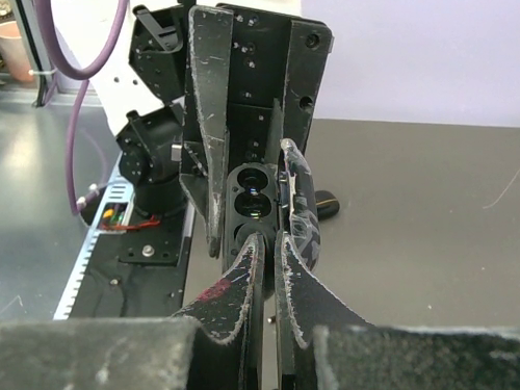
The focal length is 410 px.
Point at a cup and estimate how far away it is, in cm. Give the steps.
Location: (6, 34)
Edge pixels: (2, 23), (22, 81)
Size in the image = √((22 - 2)² + (81 - 23)²) = 61 px
Physical size ≈ 10.9 cm
Depth = focal length · physical size / size in the image = 410 · 10.9 / 61 = 73.3 cm
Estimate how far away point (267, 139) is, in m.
0.241
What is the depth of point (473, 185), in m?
0.656
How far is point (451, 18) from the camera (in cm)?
70.8
